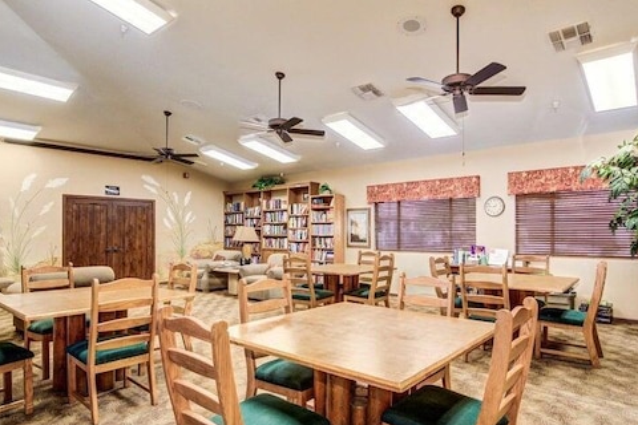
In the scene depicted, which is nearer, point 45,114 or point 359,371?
point 359,371

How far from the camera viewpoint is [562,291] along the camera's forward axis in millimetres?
3288

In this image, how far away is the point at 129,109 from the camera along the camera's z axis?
618 centimetres

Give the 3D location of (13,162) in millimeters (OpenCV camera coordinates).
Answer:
(-5180, -832, 6829)

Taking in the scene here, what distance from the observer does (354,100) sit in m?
4.87

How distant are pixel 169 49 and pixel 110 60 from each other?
37.1 inches

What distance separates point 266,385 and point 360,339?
0.62 m

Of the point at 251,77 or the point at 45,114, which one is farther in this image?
the point at 45,114

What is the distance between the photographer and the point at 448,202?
635 cm

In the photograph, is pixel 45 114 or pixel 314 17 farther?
pixel 45 114

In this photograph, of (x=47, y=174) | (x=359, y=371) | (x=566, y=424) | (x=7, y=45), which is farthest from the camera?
(x=47, y=174)

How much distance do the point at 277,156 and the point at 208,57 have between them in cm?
293

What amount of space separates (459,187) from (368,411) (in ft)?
16.4

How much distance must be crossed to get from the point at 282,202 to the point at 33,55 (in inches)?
190

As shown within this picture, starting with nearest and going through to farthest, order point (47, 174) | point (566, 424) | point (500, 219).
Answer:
1. point (566, 424)
2. point (500, 219)
3. point (47, 174)

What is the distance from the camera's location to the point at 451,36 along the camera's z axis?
3.46 m

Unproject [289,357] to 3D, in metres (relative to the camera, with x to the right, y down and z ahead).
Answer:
(-0.12, 0.60, 1.56)

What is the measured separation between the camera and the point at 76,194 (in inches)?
293

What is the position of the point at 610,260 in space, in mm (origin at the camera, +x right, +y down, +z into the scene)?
(3850, 644, 4937)

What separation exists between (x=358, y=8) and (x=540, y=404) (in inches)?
131

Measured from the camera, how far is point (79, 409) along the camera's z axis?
2.64m

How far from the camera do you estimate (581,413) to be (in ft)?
8.04

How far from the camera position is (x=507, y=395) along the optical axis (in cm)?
152
